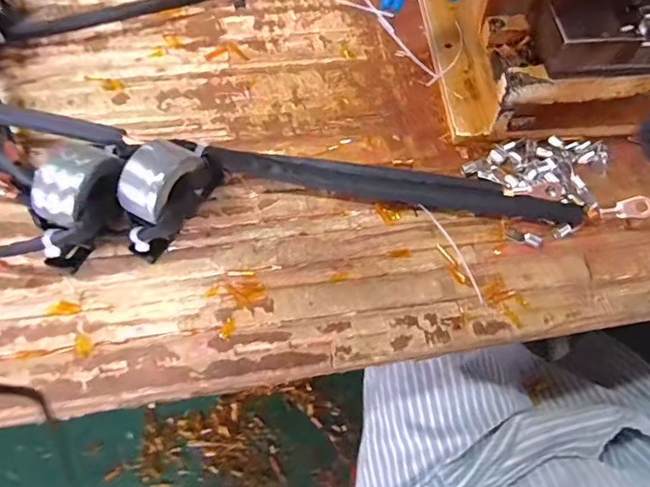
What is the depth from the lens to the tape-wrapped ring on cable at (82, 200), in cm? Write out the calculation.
Edges: (74, 144), (74, 271)
Actual span across the view ~ 10.1 cm
Span in pixels = 271 - 144 = 127 px
Focal length ~ 480 px
Distance = focal length * actual span / span in pixels = 480 * 10.1 / 127 = 38.2 cm
